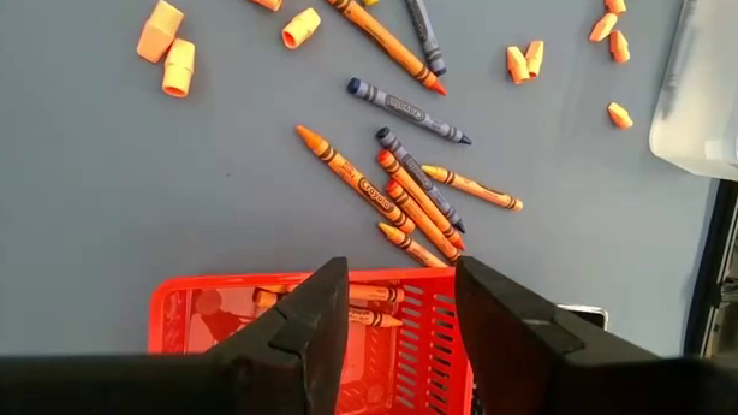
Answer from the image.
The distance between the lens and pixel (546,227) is 30.5 cm.
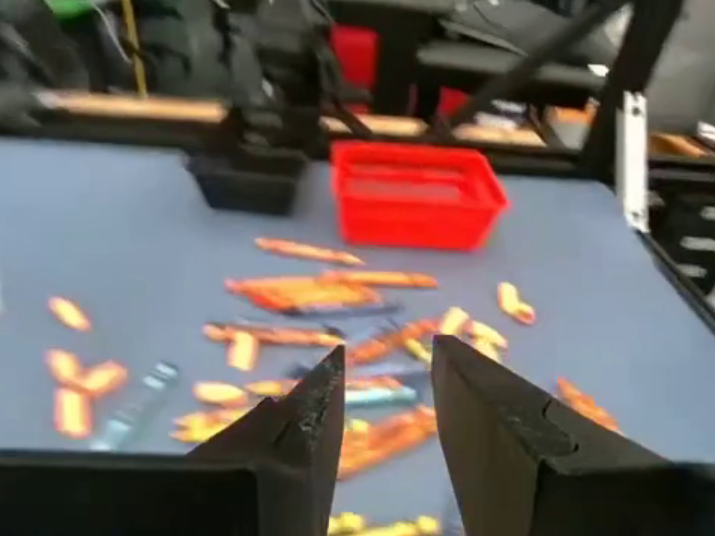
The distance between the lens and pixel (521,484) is 6.5 cm.
